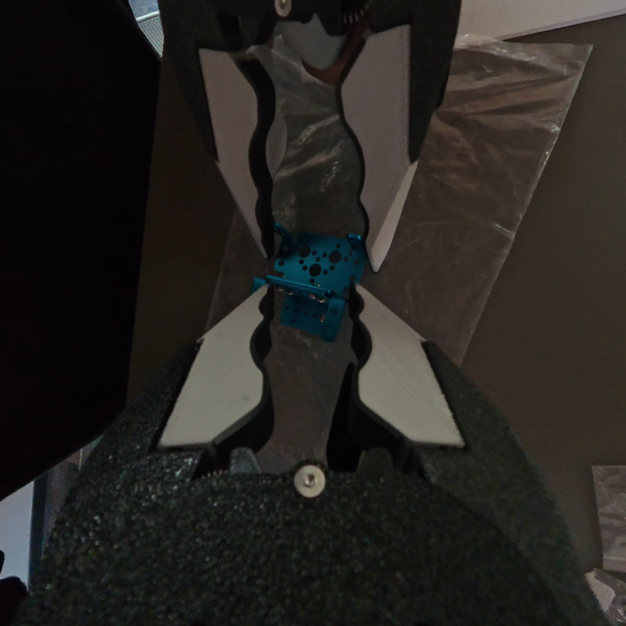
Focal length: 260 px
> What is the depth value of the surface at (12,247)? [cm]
About 15.5 centimetres.
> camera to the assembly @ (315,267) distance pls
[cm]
About 17.1 centimetres.
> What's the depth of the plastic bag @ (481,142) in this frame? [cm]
About 15.0 centimetres.
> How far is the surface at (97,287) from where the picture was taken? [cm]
About 20.5 centimetres.
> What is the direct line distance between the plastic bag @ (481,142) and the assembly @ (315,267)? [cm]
About 11.9 centimetres.
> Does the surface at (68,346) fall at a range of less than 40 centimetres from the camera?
Yes.
